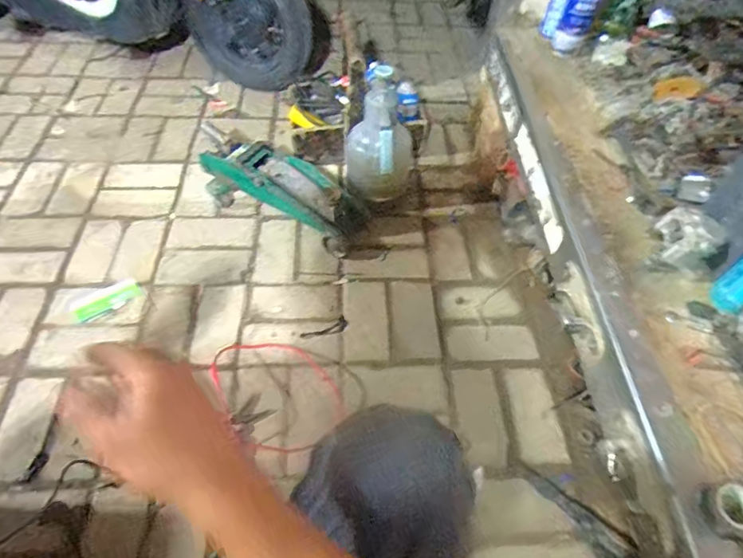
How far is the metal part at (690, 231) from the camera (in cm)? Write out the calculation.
Endpoints: (654, 229), (724, 229)
Actual size ≈ 9.9 cm
Size in the image = 724 − 654 = 70 px
Focal length ≈ 480 px
Depth = focal length × actual size ÷ size in the image = 480 × 9.9 ÷ 70 = 67.9 cm
